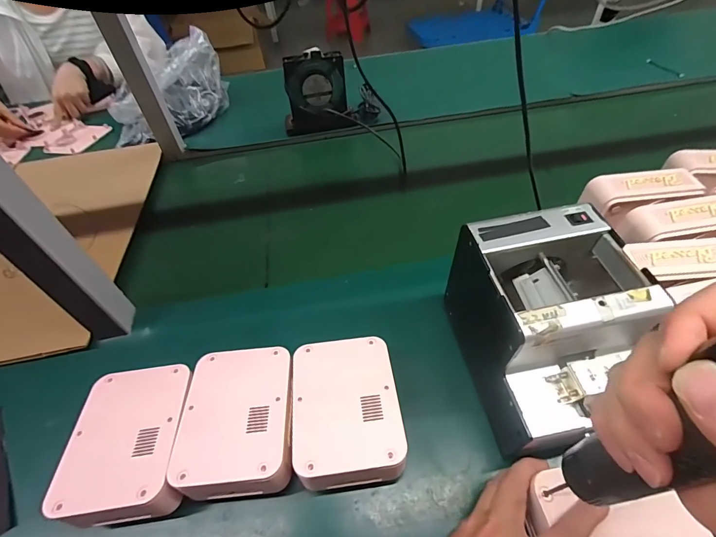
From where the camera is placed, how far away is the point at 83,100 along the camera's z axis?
0.870 meters

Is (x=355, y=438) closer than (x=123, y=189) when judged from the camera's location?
Yes

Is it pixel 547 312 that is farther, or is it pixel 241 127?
pixel 241 127

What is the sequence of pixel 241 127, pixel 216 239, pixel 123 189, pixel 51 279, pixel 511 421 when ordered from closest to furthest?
pixel 511 421 → pixel 51 279 → pixel 123 189 → pixel 216 239 → pixel 241 127

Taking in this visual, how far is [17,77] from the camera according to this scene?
3.138 feet

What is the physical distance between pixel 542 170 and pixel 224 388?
61.2 centimetres

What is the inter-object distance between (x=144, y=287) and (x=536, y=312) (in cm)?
54.7

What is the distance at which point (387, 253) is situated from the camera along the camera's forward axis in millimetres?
660

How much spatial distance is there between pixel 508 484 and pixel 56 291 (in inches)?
18.63

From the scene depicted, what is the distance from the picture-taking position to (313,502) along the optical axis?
0.330 m

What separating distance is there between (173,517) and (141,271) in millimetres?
368

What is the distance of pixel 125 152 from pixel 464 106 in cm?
73.1

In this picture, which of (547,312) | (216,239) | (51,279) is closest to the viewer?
(547,312)

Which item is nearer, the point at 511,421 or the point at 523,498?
the point at 523,498

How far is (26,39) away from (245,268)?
0.896 metres

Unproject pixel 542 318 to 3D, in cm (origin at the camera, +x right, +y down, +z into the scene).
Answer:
(14.0, 3.8, 27.2)

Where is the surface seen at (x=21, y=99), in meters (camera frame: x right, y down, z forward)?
(-0.923, -0.462, 0.981)

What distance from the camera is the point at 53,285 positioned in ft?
1.224

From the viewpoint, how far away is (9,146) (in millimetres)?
808

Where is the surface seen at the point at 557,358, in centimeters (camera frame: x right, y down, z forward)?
(17.7, 8.0, 31.8)

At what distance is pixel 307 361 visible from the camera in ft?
1.203

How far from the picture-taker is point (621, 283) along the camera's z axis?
0.312 meters

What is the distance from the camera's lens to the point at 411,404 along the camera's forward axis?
386 millimetres
